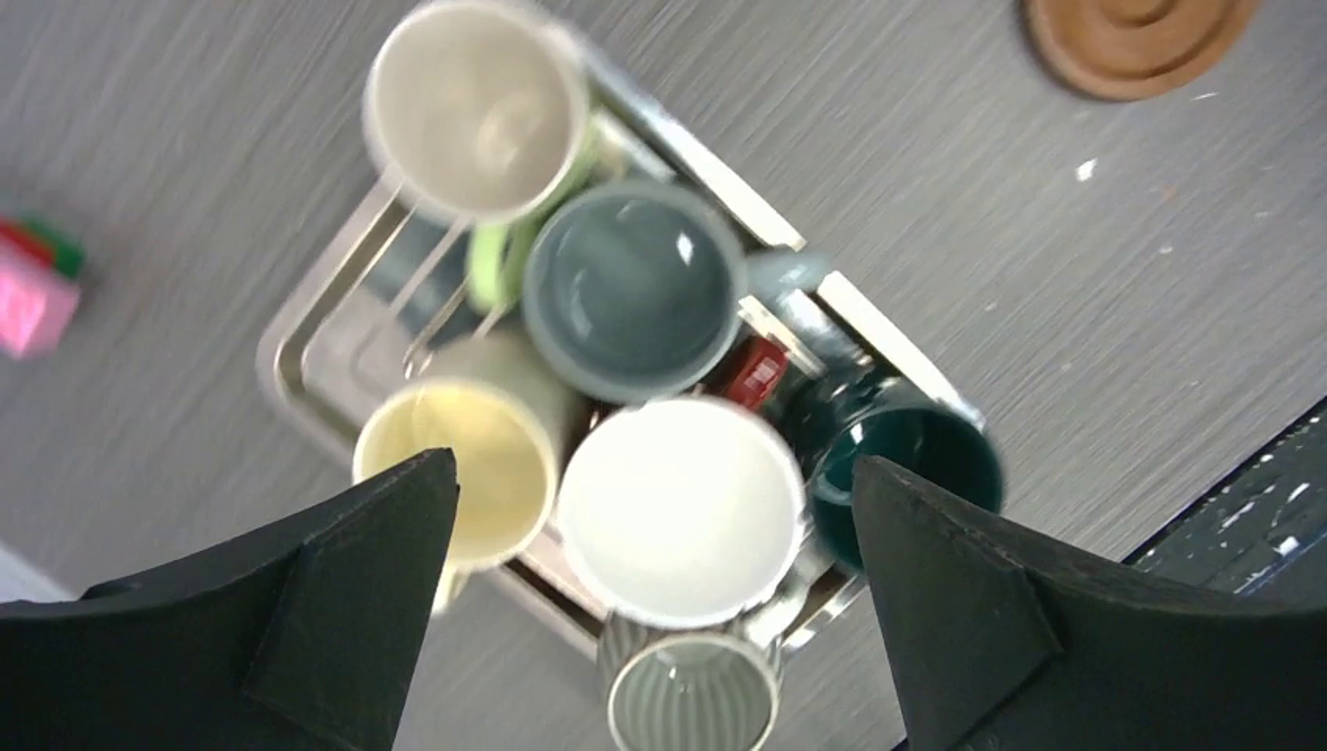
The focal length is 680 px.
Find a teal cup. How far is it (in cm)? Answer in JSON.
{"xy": [859, 415], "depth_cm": 29.5}
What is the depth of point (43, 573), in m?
0.41
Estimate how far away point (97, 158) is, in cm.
35.5
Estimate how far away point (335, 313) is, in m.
0.37
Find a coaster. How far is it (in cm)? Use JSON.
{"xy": [1125, 47], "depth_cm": 32.6}
